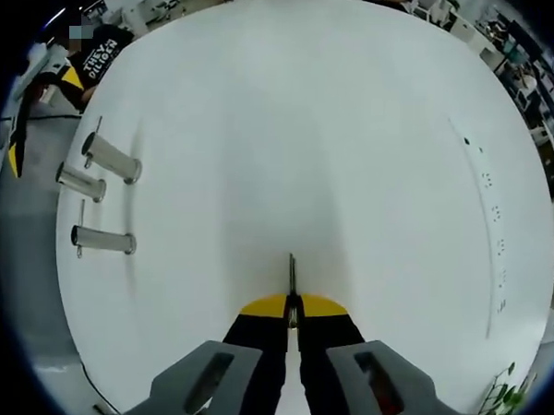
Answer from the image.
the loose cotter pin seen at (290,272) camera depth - 12.5 cm.
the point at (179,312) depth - 12.2 cm.
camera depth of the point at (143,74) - 19.8 cm.
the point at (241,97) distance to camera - 16.4 cm.
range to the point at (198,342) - 11.6 cm.
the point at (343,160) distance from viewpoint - 14.3 cm.
